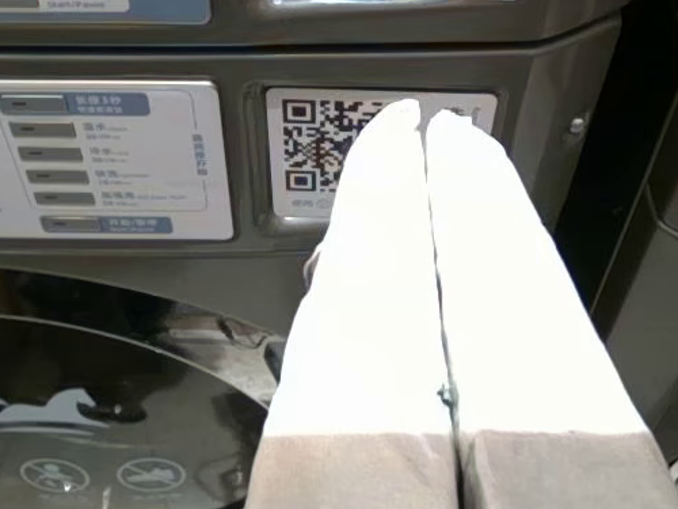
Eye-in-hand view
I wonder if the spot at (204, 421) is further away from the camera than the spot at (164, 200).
yes
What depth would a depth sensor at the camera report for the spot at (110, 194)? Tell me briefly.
The camera is 415 mm from the spot at (110, 194).
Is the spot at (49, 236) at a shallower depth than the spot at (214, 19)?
no
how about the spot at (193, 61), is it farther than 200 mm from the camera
yes
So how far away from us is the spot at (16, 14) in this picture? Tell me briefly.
Maybe 331 mm.
